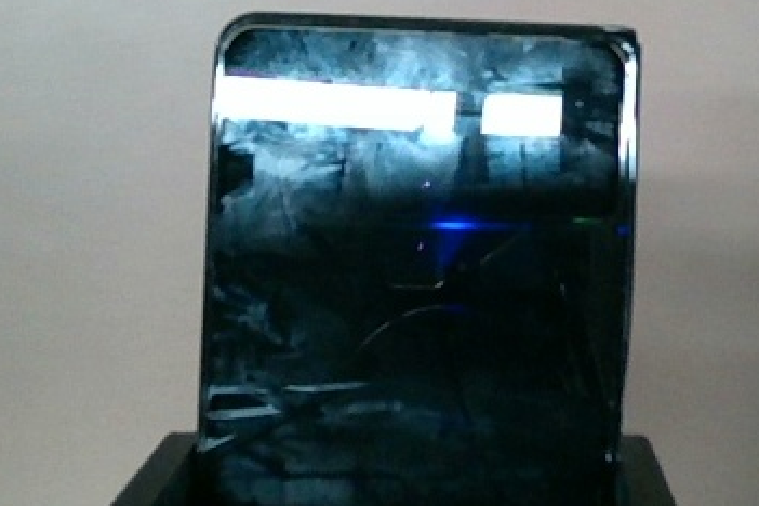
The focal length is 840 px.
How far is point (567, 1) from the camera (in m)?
0.385
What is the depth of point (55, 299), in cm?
38.1
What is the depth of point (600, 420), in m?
0.137
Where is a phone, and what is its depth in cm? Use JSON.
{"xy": [422, 182], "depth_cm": 13.9}
